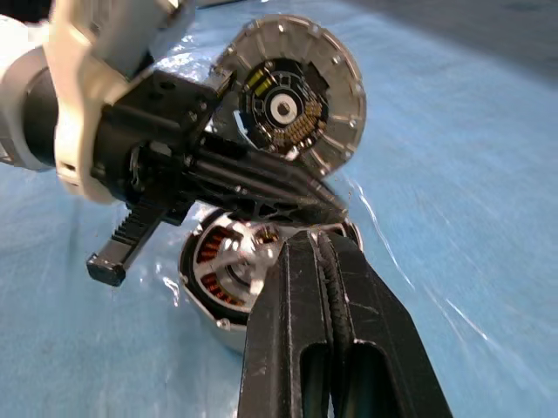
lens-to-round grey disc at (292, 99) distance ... 0.179 m
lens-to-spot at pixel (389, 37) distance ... 0.469 m
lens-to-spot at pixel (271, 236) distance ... 0.173 m
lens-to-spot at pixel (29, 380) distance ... 0.170 m
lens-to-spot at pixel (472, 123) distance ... 0.298 m
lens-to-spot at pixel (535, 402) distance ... 0.142 m
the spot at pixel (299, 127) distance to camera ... 0.184 m
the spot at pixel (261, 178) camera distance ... 0.134 m
